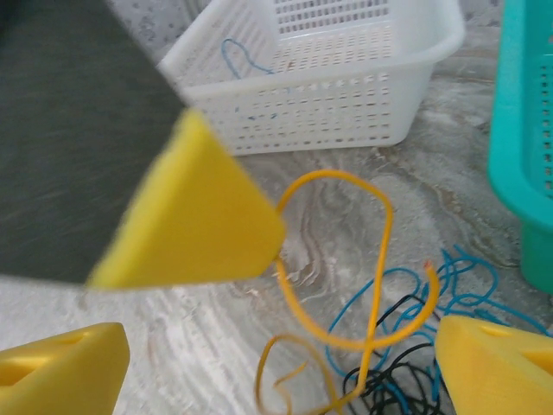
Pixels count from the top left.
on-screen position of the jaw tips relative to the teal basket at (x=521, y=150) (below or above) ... Below
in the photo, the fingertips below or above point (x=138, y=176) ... Below
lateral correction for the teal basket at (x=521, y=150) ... Right
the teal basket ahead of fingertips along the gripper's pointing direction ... 7.5 cm
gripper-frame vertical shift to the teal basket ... 3.2 cm up
